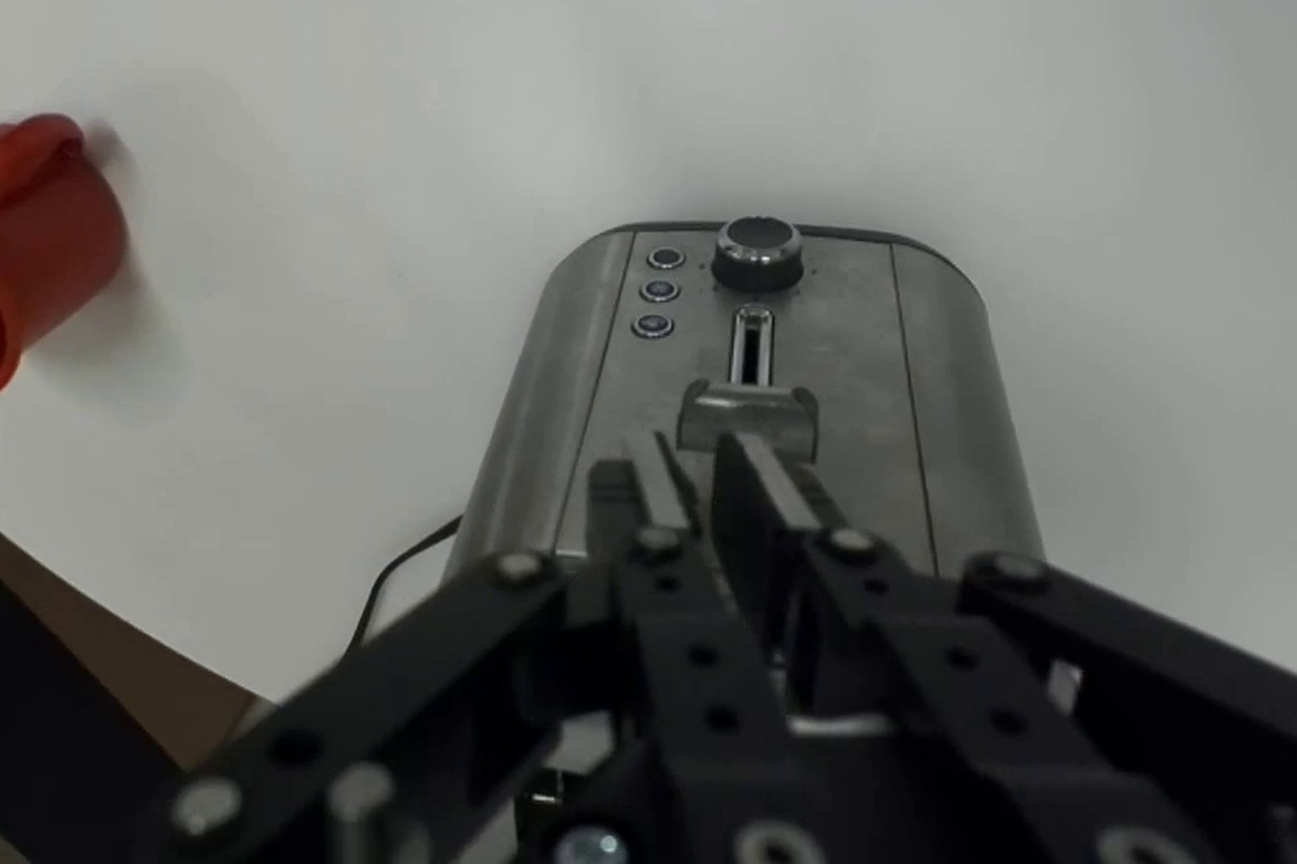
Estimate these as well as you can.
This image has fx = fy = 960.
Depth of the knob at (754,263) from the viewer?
Around 29 cm
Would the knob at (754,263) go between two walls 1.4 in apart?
Yes
